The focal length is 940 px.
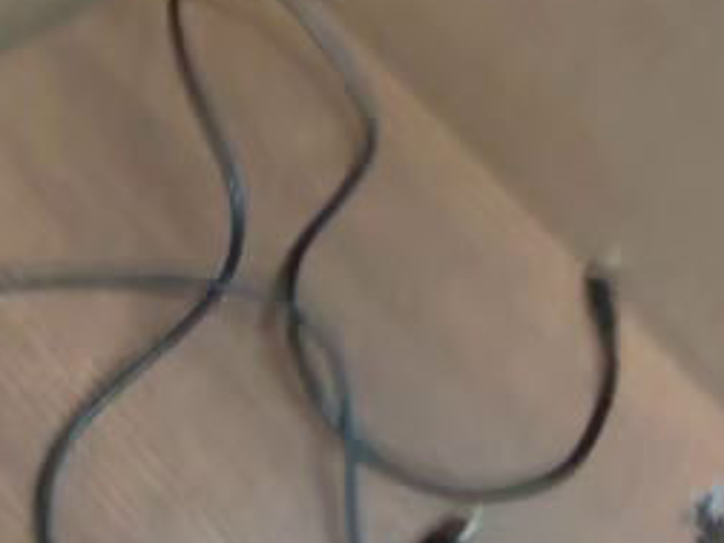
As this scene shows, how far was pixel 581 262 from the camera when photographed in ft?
1.55

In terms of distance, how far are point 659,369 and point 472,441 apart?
0.11 metres

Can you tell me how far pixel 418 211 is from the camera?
0.45 m

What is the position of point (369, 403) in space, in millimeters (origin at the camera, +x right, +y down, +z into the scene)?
(2, 54, 394)

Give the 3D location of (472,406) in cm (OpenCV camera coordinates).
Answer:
(4.6, 5.7, 41.3)

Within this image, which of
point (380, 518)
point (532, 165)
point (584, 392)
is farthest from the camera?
point (532, 165)

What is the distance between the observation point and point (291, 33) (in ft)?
1.52

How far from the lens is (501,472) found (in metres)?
0.40

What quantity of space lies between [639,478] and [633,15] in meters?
0.20

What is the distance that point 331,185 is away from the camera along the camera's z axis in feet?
1.43

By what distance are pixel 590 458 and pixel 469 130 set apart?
0.17 metres

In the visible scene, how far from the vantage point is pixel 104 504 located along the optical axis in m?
0.34

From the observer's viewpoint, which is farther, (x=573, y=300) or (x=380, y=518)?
(x=573, y=300)

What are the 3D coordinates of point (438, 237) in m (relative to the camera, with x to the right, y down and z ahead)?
(0.034, -0.017, 0.444)

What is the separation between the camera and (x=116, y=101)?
1.341 ft

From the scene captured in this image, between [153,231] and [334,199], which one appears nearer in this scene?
[153,231]

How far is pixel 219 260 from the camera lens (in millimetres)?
395

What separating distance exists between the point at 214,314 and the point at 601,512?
0.18m

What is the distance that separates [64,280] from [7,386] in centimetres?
4.9

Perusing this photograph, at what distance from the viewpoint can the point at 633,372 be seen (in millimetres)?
455

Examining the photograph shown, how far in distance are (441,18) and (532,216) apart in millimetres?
107

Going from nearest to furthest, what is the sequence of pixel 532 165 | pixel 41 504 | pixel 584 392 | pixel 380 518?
pixel 41 504 < pixel 380 518 < pixel 584 392 < pixel 532 165

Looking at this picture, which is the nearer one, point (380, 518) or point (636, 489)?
point (380, 518)
